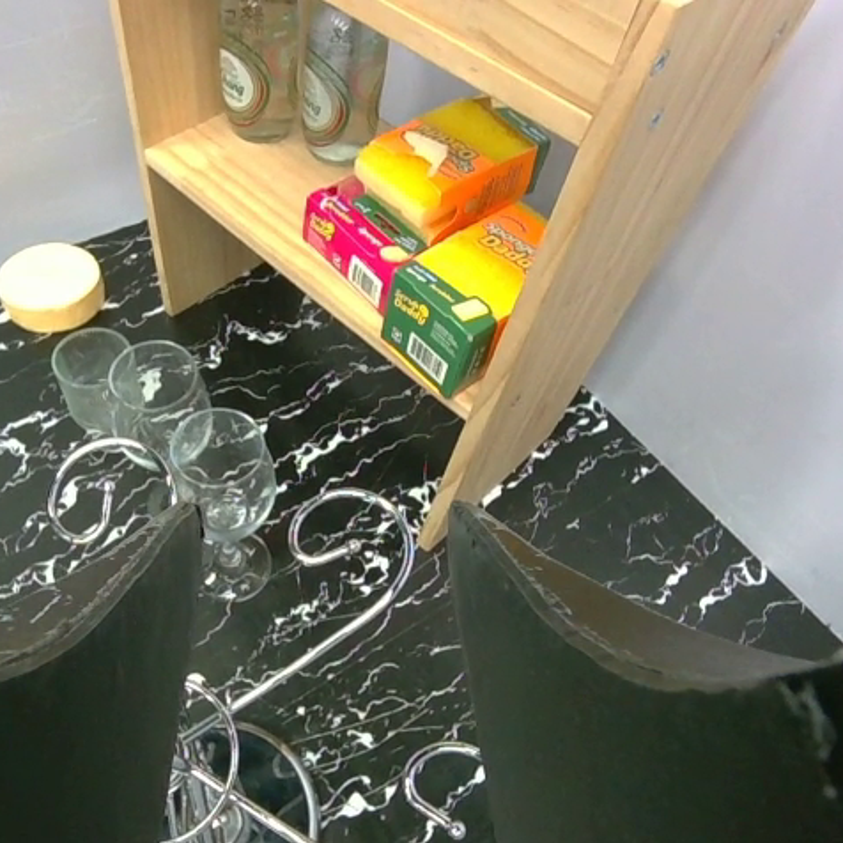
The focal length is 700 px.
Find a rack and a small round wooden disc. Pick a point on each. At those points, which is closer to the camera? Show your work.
Rack: at (649, 84), depth ~ 27.4 cm
Small round wooden disc: at (50, 284), depth ~ 74.1 cm
Compare the depths: 27.4 < 74.1
Closer: rack
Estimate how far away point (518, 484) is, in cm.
69.4
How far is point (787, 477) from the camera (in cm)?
60.0
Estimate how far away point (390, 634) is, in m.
0.600
